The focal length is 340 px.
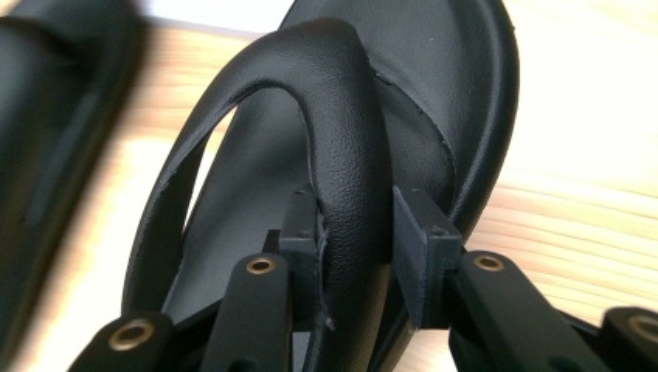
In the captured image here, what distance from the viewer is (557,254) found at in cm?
17.6

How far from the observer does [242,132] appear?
16.7cm

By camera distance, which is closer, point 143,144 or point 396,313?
point 396,313

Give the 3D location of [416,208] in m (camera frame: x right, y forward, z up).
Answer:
(0.022, 0.082, -0.005)

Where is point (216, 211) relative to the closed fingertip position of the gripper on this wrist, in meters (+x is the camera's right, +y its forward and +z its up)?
(-0.063, 0.051, -0.004)

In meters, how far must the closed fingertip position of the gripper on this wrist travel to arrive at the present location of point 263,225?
0.056

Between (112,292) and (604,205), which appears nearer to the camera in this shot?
(604,205)

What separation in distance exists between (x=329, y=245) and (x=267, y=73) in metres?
0.053

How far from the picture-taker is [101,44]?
221 millimetres

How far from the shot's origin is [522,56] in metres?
0.196

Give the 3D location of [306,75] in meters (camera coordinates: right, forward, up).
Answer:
(-0.006, 0.094, 0.031)

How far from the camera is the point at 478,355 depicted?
0.196 ft

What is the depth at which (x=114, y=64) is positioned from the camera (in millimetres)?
221

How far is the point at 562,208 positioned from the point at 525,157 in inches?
1.30

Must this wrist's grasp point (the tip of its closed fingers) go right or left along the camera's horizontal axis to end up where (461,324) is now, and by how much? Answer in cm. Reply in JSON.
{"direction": "right", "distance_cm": 1.8}

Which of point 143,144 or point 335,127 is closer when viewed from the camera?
point 335,127

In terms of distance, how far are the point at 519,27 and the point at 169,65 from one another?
0.225m

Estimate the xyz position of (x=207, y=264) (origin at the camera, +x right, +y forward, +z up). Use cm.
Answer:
(-5.7, 16.0, -3.7)

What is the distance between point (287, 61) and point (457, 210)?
0.072 m

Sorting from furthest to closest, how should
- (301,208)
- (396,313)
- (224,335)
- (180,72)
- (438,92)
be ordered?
(180,72)
(438,92)
(396,313)
(301,208)
(224,335)

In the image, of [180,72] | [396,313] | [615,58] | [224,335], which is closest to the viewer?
[224,335]

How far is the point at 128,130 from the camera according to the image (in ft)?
0.743

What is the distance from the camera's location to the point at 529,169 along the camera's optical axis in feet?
0.606

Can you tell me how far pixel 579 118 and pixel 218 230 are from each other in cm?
20.3

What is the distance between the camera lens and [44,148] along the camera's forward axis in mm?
207

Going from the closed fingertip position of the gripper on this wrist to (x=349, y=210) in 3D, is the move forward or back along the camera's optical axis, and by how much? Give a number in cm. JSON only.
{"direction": "back", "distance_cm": 2.6}

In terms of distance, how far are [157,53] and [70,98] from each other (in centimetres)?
6.2
